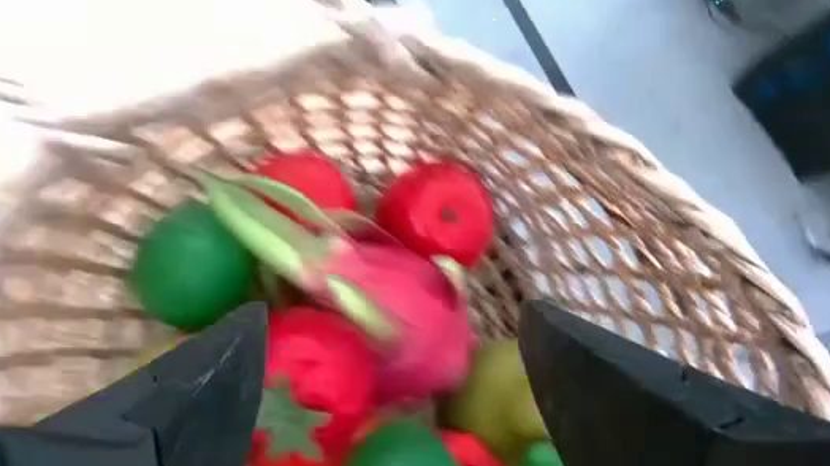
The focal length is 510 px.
Q1. Camera view: the dragon fruit at (395,290) left or right of the gripper?
A1. Right

Q2. How far must the end effector move forward until its tips are level with the dragon fruit at (395,290)? In mm, please.
A2. 136 millimeters

